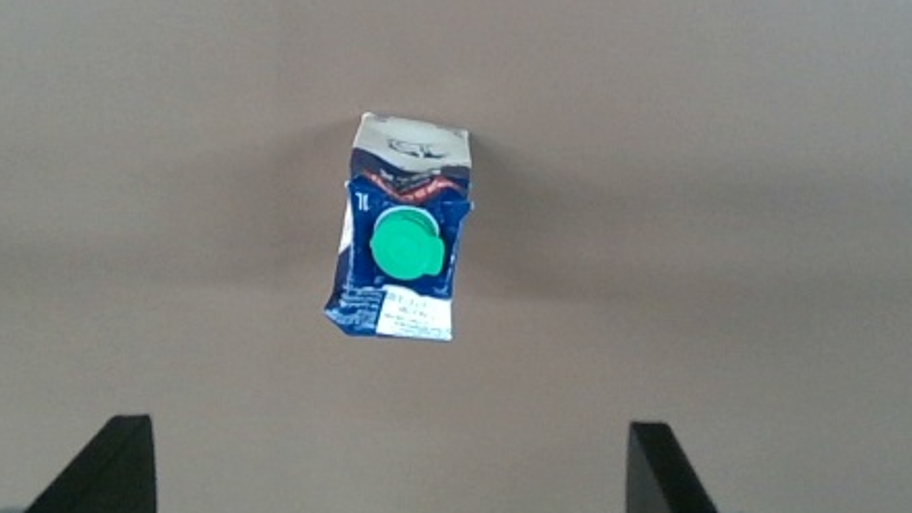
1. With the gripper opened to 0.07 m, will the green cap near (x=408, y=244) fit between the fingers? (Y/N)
Y.
